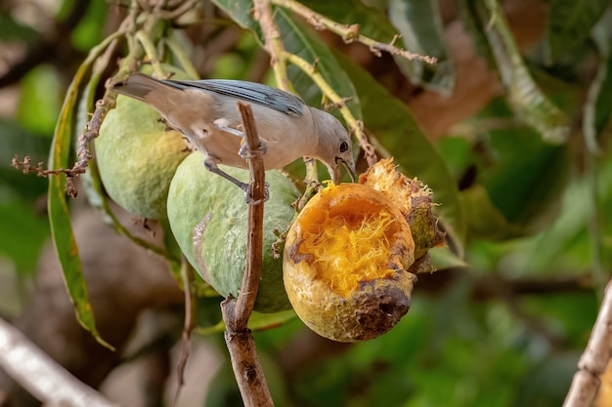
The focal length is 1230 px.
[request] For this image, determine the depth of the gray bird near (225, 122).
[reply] 62.4 centimeters.
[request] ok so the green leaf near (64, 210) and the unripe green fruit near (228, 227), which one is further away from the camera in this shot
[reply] The green leaf.
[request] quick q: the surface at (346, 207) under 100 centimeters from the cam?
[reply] Yes.
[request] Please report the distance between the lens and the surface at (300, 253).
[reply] 56.1 centimeters.
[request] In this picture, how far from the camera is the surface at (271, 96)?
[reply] 63.5 centimeters.
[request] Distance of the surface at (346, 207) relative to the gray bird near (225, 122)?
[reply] 8.3 centimeters.
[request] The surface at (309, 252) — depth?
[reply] 56.3 centimeters.
